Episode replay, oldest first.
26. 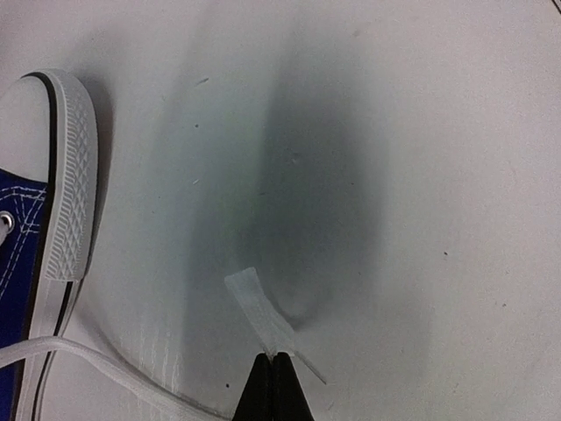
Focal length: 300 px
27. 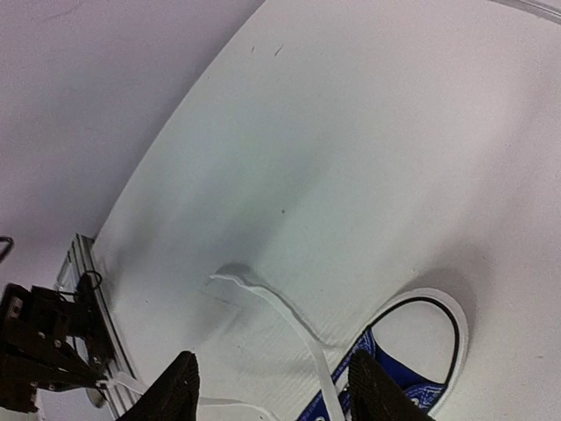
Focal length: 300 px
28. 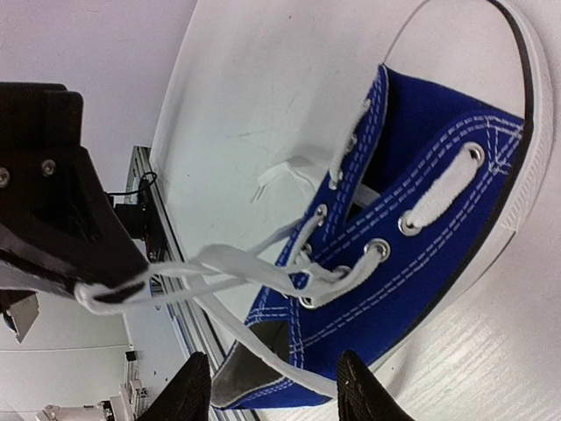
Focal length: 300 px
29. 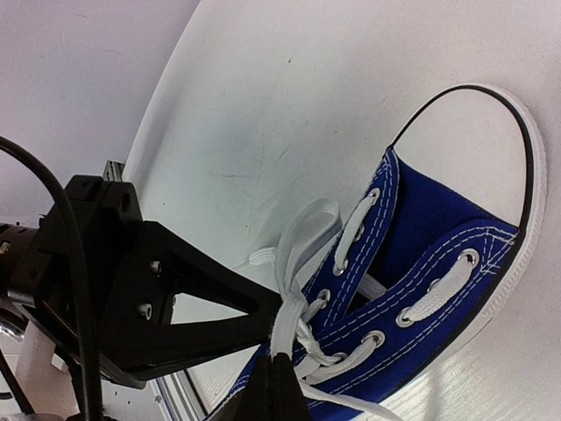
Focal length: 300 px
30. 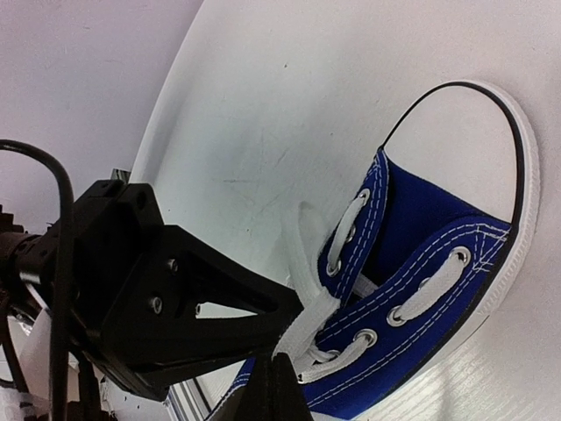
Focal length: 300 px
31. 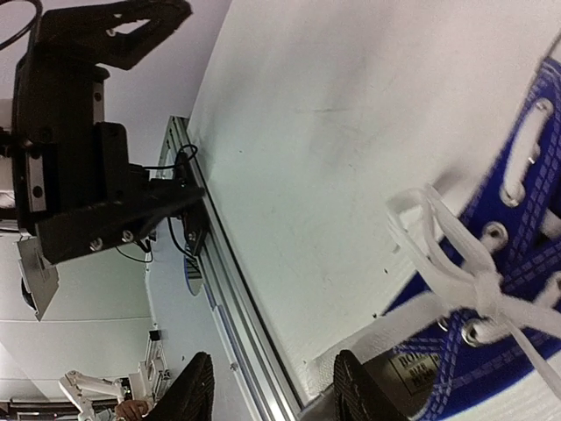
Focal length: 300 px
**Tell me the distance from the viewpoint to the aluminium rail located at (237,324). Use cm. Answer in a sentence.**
The scene depth at the aluminium rail located at (237,324) is 33.6 cm.

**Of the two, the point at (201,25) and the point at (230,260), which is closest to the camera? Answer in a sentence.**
When the point at (201,25) and the point at (230,260) are compared by distance to the camera, the closer is the point at (230,260).

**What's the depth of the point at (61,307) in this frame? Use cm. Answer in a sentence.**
In camera coordinates, the point at (61,307) has a depth of 131.0 cm.

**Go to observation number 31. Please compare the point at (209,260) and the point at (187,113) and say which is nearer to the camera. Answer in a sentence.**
When the point at (209,260) and the point at (187,113) are compared by distance to the camera, the closer is the point at (209,260).

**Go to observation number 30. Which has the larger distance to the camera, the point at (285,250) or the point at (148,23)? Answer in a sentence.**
Out of the point at (285,250) and the point at (148,23), the one further from the camera is the point at (148,23).

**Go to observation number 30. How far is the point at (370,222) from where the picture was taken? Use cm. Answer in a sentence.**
From where the picture was taken, the point at (370,222) is about 12.2 cm away.

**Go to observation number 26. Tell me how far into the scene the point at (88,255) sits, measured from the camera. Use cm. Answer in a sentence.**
The scene depth at the point at (88,255) is 12.6 cm.

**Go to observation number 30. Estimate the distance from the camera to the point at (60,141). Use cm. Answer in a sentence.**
The point at (60,141) is at a depth of 46.9 cm.

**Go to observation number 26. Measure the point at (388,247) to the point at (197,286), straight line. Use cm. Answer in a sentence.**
Measured in 3D, the distance from the point at (388,247) to the point at (197,286) is 8.0 cm.

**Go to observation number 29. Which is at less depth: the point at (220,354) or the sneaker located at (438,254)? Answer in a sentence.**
Between the point at (220,354) and the sneaker located at (438,254), the one closer to the camera is the sneaker located at (438,254).

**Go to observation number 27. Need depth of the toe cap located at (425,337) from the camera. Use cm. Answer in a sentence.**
Measured from the camera, the toe cap located at (425,337) is 17.2 cm away.

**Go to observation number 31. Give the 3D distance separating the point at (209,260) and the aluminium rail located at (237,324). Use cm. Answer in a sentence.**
The distance separating the point at (209,260) and the aluminium rail located at (237,324) is roughly 11.0 cm.

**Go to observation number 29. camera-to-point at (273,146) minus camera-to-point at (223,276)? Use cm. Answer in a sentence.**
The range offset of the point at (273,146) beyond the point at (223,276) is 11.5 cm.

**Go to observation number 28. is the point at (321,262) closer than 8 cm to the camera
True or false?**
false

